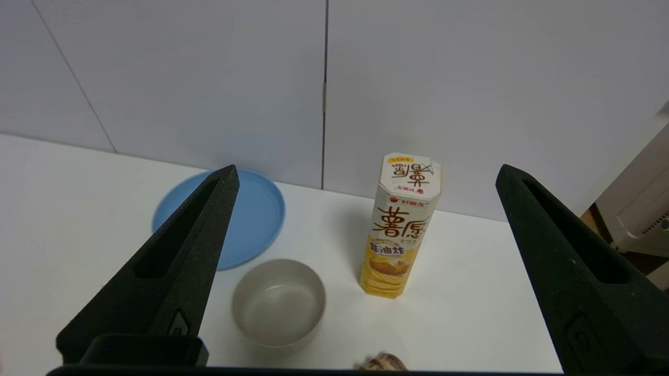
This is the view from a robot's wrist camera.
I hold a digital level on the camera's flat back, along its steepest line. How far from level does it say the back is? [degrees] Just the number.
45
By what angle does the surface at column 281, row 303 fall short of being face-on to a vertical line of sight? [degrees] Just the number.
4
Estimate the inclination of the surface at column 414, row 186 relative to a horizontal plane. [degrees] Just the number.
7
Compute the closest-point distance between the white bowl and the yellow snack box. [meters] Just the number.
0.051
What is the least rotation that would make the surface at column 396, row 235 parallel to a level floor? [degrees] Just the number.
90
